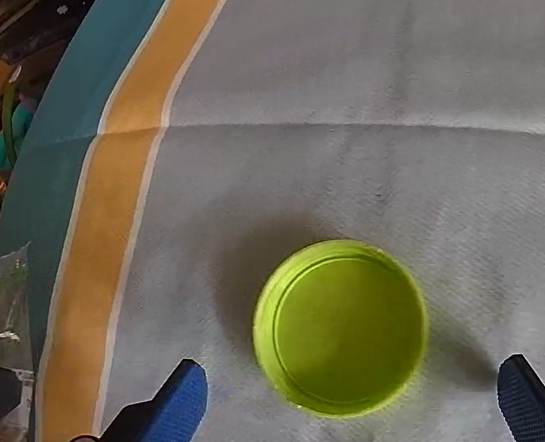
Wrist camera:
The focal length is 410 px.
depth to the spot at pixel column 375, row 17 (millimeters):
171
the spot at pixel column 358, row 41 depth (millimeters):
170
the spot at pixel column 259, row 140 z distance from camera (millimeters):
172
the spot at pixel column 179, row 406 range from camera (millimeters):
99
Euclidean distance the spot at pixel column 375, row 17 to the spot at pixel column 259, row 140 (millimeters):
79
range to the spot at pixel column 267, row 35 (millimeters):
195
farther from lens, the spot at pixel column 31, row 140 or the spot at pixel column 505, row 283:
spot at pixel column 31, row 140
